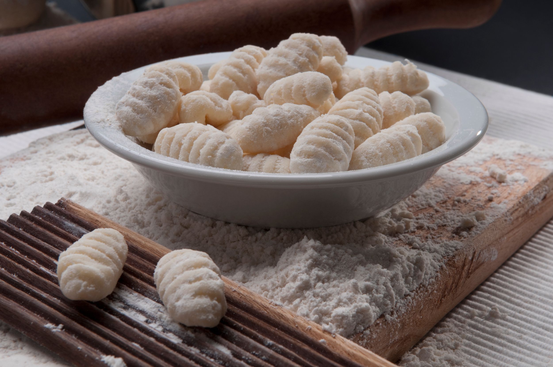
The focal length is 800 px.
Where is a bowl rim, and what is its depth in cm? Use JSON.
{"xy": [319, 179], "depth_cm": 29.1}
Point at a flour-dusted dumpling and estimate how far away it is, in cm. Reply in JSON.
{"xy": [384, 79], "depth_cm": 36.9}
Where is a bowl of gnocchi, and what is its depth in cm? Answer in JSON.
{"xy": [286, 130], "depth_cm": 31.9}
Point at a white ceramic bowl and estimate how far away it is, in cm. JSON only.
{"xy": [288, 188], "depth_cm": 29.6}
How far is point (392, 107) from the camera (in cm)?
35.1
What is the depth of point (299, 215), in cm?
32.1
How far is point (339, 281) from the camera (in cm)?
30.4
